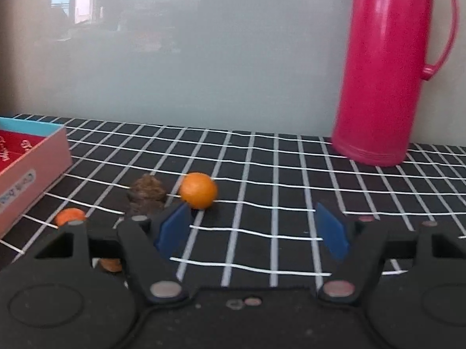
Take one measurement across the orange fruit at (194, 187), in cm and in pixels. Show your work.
True size: about 3.9 cm
Opposite edges: (183, 180), (213, 200)
Apparent size = sqrt((213 - 183)^2 + (200 - 180)^2) = 36 px
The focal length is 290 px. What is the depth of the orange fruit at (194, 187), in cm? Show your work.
Distance = focal length * true size / apparent size = 290 * 3.9 / 36 = 31.4 cm
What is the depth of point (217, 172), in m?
0.38
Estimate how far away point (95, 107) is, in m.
0.54
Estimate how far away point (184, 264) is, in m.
0.23
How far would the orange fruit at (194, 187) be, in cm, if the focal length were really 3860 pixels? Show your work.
Distance = focal length * true size / apparent size = 3860 * 3.9 / 36 = 418.2 cm
